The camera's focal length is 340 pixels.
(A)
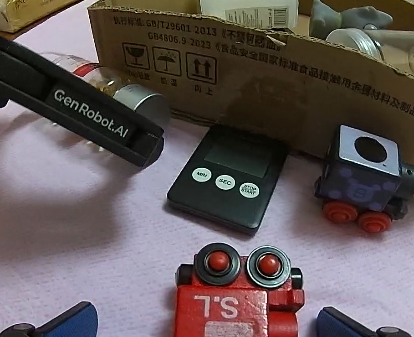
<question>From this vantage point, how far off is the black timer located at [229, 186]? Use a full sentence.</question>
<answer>The estimated depth of the black timer located at [229, 186] from the camera is 7.2 in.</answer>
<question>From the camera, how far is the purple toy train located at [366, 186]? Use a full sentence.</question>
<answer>Measured from the camera, the purple toy train located at [366, 186] is 5.9 in away.</answer>
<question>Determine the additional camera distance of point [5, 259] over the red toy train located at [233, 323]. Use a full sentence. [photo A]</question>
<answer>Along the optical axis, point [5, 259] lies beyond the red toy train located at [233, 323] by 1.8 in.</answer>
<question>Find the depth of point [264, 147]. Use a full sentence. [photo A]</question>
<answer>The distance from the camera to point [264, 147] is 8.2 in.</answer>
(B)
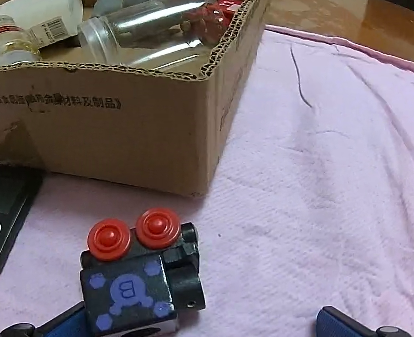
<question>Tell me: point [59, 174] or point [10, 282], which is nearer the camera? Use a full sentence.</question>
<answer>Measured from the camera, the closer of point [59, 174] and point [10, 282] is point [10, 282].</answer>
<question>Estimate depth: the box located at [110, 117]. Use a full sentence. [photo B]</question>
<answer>Seen from the camera, the box located at [110, 117] lies at a depth of 5.7 in.</answer>
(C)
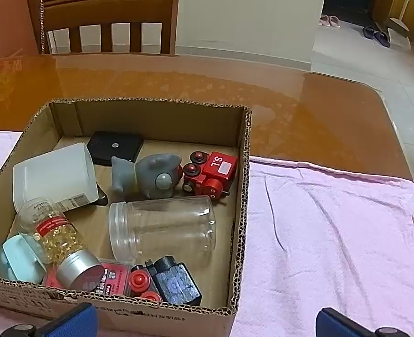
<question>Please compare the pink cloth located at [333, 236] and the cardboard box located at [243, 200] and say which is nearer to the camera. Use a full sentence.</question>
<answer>Comparing how far the pink cloth located at [333, 236] and the cardboard box located at [243, 200] are from the camera, the nearer is the cardboard box.</answer>
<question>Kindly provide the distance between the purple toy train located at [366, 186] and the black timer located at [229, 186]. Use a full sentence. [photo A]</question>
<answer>A straight line from the purple toy train located at [366, 186] to the black timer located at [229, 186] would be 2.8 in long.</answer>
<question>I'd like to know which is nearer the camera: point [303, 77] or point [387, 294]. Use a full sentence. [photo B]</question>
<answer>In the comparison between point [303, 77] and point [387, 294], the closer to the camera is point [387, 294].</answer>
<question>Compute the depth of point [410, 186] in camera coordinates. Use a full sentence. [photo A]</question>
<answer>The range from the camera to point [410, 186] is 5.8 in.</answer>
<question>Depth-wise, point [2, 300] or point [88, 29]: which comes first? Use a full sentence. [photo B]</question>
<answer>In the depth comparison of point [2, 300] and point [88, 29], the closer one is point [2, 300].</answer>
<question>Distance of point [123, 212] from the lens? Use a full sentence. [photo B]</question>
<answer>Point [123, 212] lies at roughly 7.0 in from the camera.</answer>
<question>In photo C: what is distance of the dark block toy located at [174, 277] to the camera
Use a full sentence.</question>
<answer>Relative to the camera, the dark block toy located at [174, 277] sits at a depth of 10.5 in.</answer>
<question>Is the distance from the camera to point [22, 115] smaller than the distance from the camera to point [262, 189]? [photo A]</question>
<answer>No.</answer>
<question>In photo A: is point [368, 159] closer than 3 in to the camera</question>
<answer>No.</answer>
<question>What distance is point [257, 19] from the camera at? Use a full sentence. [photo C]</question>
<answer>Seen from the camera, point [257, 19] lies at a depth of 77.0 in.</answer>
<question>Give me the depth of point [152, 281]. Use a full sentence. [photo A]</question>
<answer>The distance between the camera and point [152, 281] comes out to 6.1 in.</answer>
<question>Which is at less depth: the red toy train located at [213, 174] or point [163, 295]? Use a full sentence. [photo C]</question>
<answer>Comparing the red toy train located at [213, 174] with point [163, 295], the nearer to the camera is point [163, 295].</answer>
